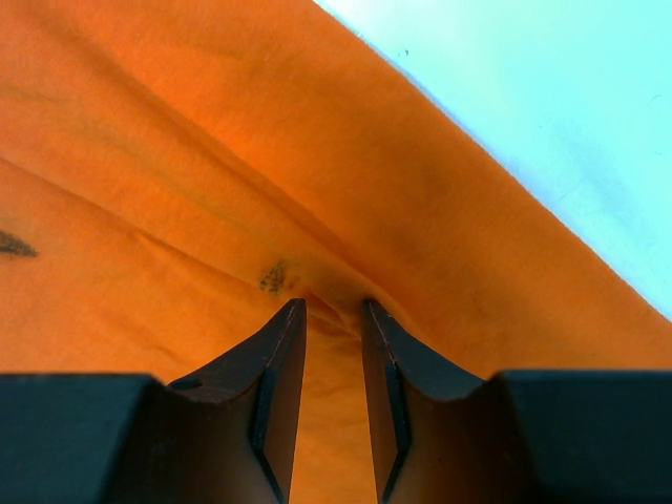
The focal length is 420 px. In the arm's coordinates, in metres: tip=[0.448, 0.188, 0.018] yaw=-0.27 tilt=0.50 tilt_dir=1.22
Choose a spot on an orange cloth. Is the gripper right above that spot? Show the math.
Orange cloth: at (215, 160)
Spot straight below the gripper: (331, 297)
Offset right in the image ≈ -0.037 m
Offset up in the image ≈ 0.052 m
Image right, in the arm's axes = (cos(yaw), sin(yaw)) = (cos(-0.27), sin(-0.27)) = (0.964, -0.267)
Image up, in the arm's axes = (-sin(yaw), cos(yaw)) = (0.267, 0.964)
Move = offset right × image right + offset up × image up = -0.037 × (0.964, -0.267) + 0.052 × (0.267, 0.964) = (-0.022, 0.060) m
New position = tip + move = (0.448, 0.188) + (-0.022, 0.060) = (0.426, 0.248) m
Length of the move = √((-0.022)² + 0.060²) = 0.064 m
Lined up (within 0.02 m)? 0.064 ≥ 0.02, so no
